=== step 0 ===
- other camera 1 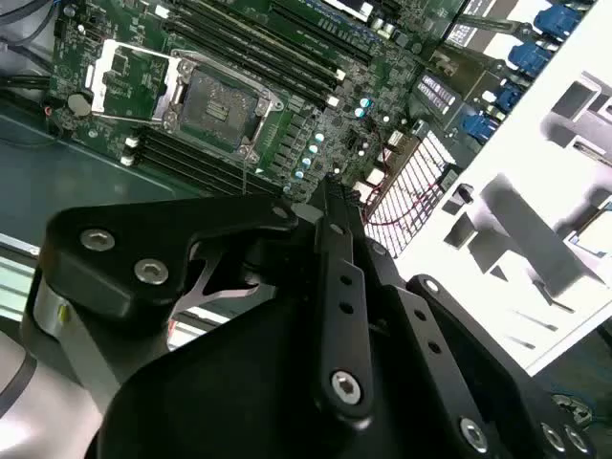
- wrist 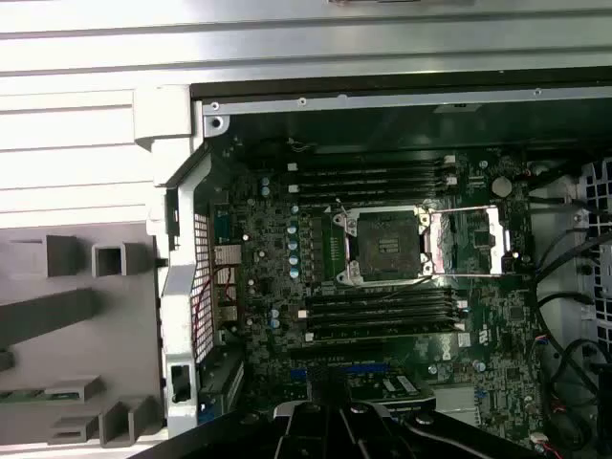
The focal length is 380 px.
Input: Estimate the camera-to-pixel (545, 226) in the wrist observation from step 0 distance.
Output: The camera is separated from pixel (545, 226) in the wrist observation from step 0 by 15.1 in.
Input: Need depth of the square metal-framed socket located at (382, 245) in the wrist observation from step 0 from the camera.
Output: The distance between the lens and the square metal-framed socket located at (382, 245) in the wrist observation from step 0 is 14.2 in.
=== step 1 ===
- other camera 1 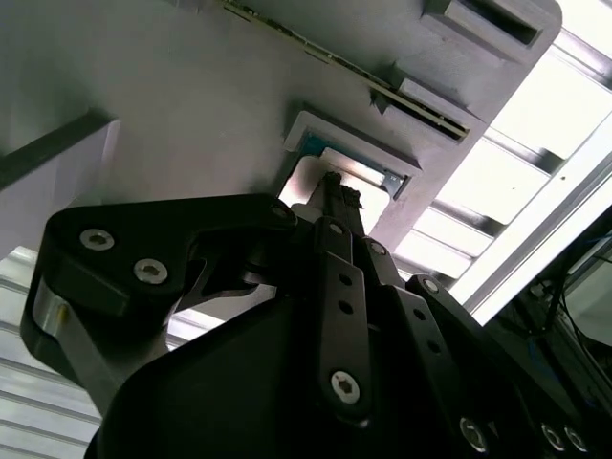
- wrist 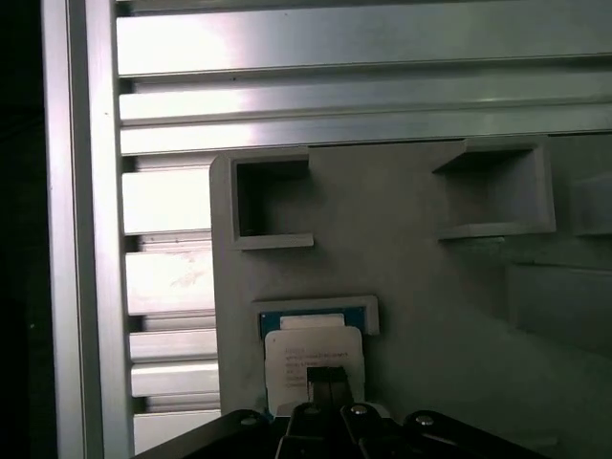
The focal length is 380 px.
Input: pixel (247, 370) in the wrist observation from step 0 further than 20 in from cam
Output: nope
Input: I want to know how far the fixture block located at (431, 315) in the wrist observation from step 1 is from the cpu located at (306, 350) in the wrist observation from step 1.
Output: The Euclidean distance from the fixture block located at (431, 315) in the wrist observation from step 1 to the cpu located at (306, 350) in the wrist observation from step 1 measures 2.5 in.
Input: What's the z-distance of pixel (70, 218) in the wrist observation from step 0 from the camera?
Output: Pixel (70, 218) in the wrist observation from step 0 sits 14.9 in from the camera.
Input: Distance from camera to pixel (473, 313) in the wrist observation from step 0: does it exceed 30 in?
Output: nope
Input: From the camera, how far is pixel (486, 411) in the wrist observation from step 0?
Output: In camera coordinates, pixel (486, 411) in the wrist observation from step 0 has a depth of 14.3 in.
